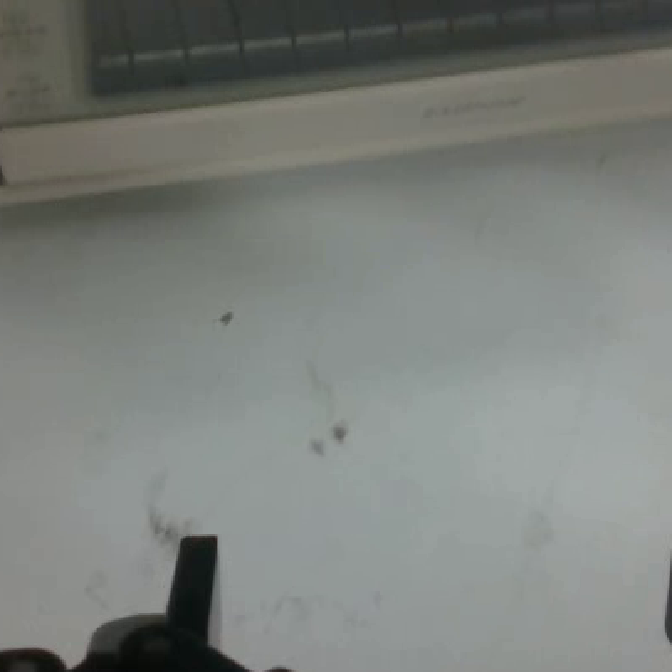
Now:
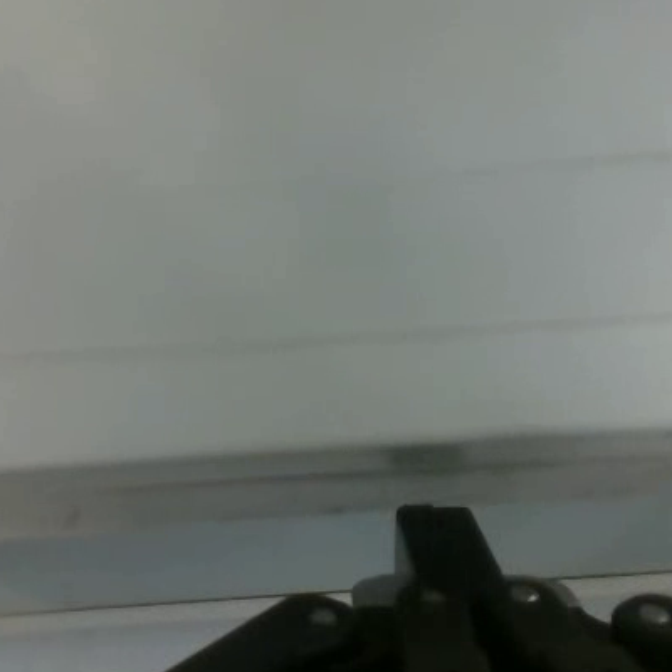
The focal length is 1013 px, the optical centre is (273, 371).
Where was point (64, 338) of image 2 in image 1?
out of view
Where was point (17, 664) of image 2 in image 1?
[16, 248]
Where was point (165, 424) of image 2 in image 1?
out of view
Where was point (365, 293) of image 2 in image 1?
out of view
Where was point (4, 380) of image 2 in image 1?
out of view
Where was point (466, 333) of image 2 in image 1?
out of view
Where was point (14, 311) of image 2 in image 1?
out of view
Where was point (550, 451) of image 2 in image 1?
out of view
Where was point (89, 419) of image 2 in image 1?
out of view
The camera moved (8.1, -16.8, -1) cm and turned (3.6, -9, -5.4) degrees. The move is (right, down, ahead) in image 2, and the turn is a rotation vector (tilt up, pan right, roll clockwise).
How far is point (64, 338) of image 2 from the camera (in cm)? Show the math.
In image 1: out of view, so can't triangulate
Depth by eye ≈ 18.8 cm
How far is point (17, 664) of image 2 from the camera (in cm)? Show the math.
In image 1: (16, 248)
Lens distortion: small
With the camera's turn undone = (16, 248) rotated by (-3.6, 9, 5.4) degrees = (190, 299)
Disparity in y = 299 - 664 = -365 px
Pixels from centre = 299 - 371 = -72 px
Depth = (focal length × move down - pixels from centre × move ahead) / disparity = (1013 × (-16.8) - (-72) × (-1)) / (-365) = (-17018.4 - 72) / (-365) = -17090.4 / (-365) = 46.8 cm
